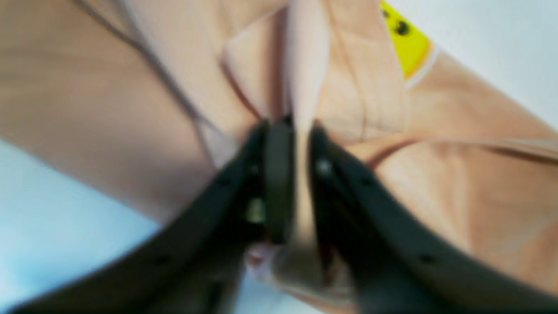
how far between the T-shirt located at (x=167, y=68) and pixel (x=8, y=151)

~103 millimeters

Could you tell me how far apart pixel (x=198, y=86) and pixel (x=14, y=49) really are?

~112 millimeters

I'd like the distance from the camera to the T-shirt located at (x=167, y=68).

~149 millimeters

